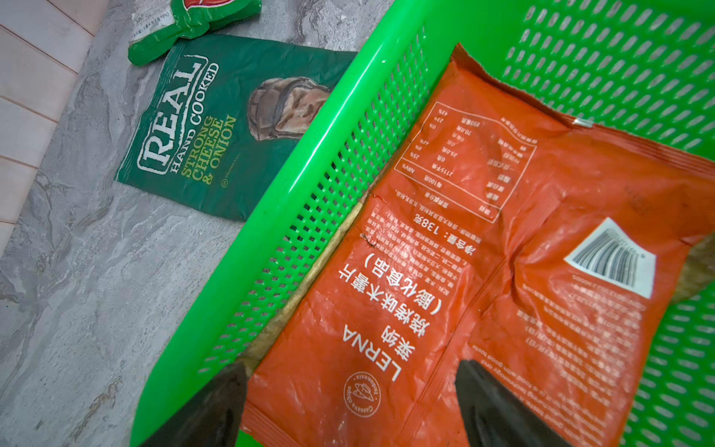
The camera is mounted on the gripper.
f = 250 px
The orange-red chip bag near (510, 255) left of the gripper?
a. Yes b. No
b. No
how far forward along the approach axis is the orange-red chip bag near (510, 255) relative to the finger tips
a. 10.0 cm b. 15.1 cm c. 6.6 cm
c. 6.6 cm
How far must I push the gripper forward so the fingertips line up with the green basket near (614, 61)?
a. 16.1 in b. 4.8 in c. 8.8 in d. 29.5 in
b. 4.8 in
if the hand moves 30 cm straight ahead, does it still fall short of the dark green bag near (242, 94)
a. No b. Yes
a. No
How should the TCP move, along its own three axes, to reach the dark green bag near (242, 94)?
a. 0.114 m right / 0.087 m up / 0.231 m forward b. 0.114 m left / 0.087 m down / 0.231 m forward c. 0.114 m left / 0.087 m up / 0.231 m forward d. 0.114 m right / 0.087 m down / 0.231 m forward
c. 0.114 m left / 0.087 m up / 0.231 m forward
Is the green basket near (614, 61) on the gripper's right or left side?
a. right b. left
a. right
